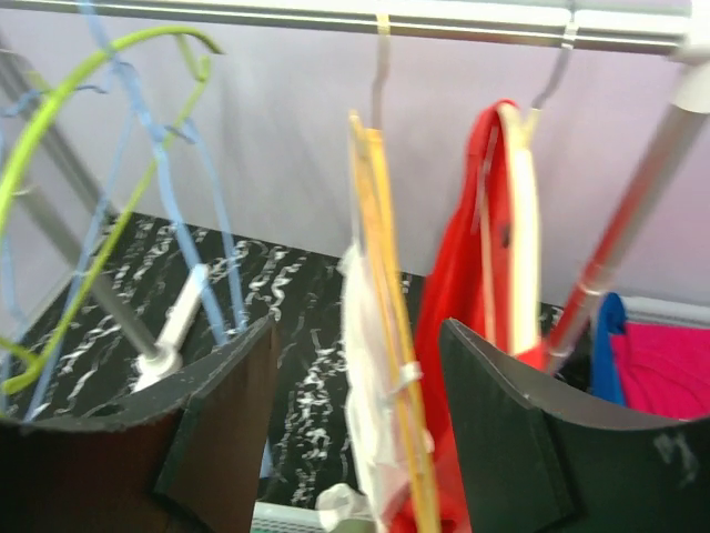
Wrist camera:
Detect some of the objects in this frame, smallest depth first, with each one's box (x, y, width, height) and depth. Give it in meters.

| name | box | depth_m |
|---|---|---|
| metal clothes rack | [0, 0, 710, 361] | 0.199 |
| wooden clothes hanger | [497, 103, 43, 253] | 0.219 |
| green plastic hanger | [0, 26, 223, 368] | 0.292 |
| white garment | [338, 243, 71, 289] | 0.370 |
| red garment | [390, 100, 125, 433] | 0.443 |
| red garment | [611, 323, 99, 96] | 0.553 |

